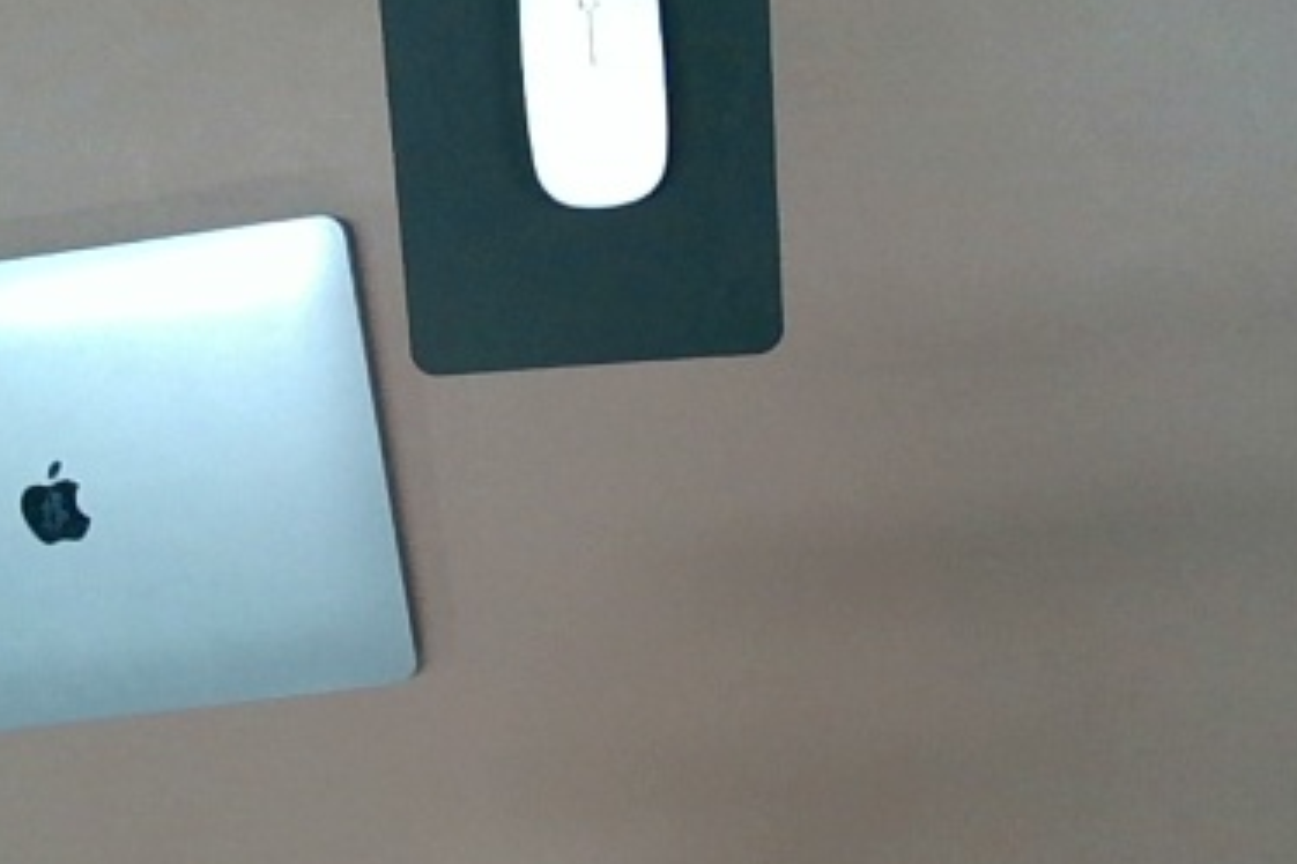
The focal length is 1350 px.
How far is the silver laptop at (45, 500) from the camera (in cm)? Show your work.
Physical span ≈ 21.0 cm
Opposite edges: (12, 263), (76, 716)
Apparent span = √((76 − 12)² + (716 − 263)²) = 457 px
Depth = focal length × physical span ÷ apparent span = 1350 × 21.0 ÷ 457 = 62.0 cm
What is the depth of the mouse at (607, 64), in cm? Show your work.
Physical span ≈ 5.8 cm
Opposite edges: (521, 71), (663, 61)
Apparent span = √((663 − 521)² + (71 − 61)²) = 142 px
Depth = focal length × physical span ÷ apparent span = 1350 × 5.8 ÷ 142 = 55.1 cm
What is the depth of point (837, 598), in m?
0.620
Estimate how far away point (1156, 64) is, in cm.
57.1
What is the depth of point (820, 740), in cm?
63.4
